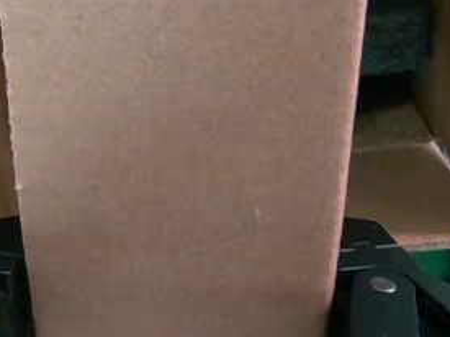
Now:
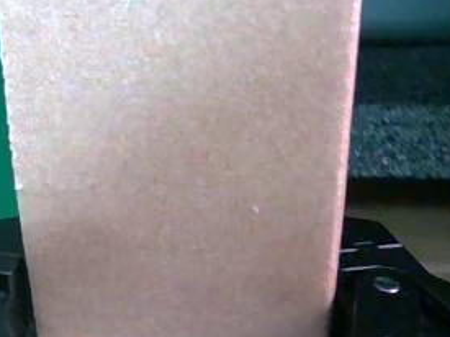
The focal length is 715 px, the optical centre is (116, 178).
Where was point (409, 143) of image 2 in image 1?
hidden
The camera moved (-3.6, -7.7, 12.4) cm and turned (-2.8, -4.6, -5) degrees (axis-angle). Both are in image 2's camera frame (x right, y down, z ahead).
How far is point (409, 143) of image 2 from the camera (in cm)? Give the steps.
Match in image 1: hidden, so can't triangulate
Depth by eye ≈ 36.6 cm
